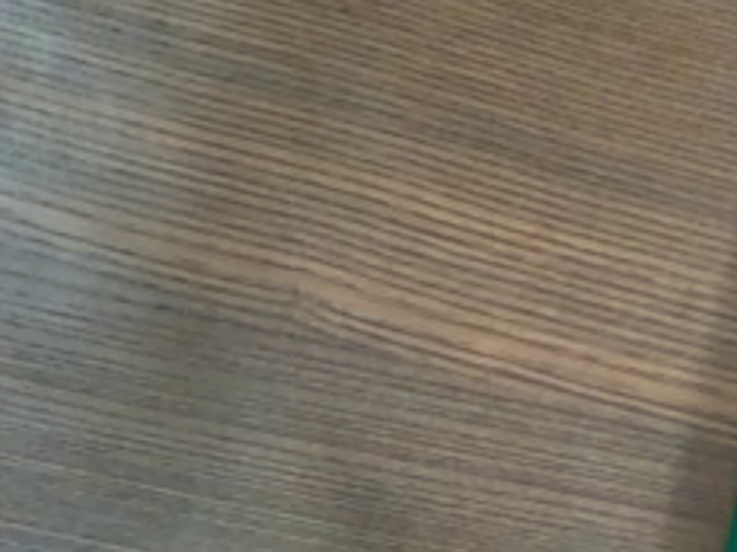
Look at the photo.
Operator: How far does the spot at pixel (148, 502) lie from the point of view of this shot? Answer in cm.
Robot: Approximately 24.0 centimeters
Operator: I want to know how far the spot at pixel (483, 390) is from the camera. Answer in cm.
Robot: Approximately 24.0 centimeters
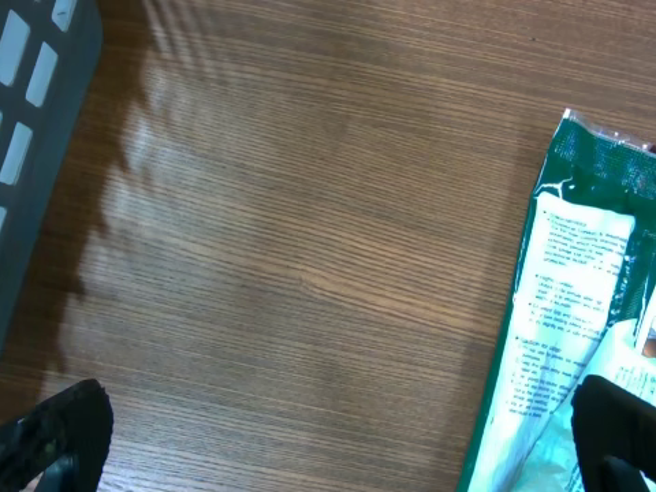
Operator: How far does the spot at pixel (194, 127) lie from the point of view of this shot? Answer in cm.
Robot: Approximately 24.8 centimeters
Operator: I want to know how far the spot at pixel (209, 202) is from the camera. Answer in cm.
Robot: Approximately 24.4 centimeters
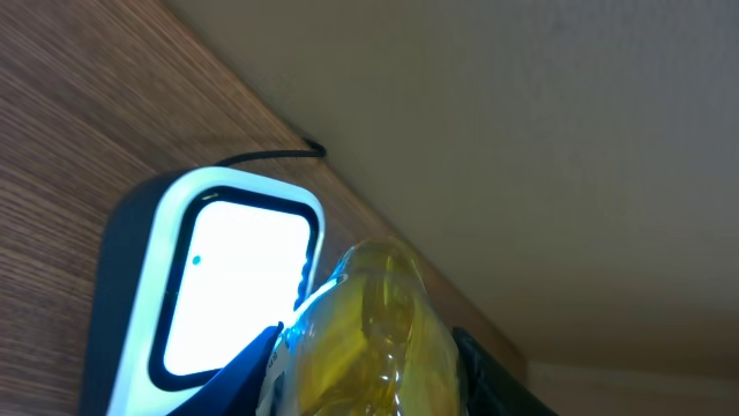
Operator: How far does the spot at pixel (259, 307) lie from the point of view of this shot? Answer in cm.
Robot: Approximately 17.5 centimeters
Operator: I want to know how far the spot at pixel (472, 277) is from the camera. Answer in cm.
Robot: Approximately 48.0 centimeters
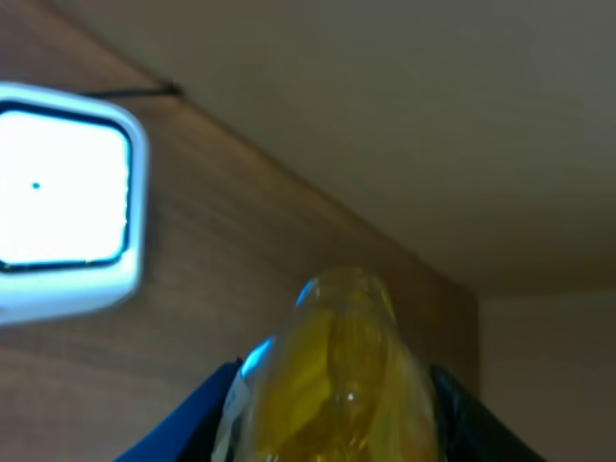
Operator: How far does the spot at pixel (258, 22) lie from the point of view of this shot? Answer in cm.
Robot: Approximately 29.5 centimeters
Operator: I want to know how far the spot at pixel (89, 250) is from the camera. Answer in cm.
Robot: Approximately 23.9 centimeters
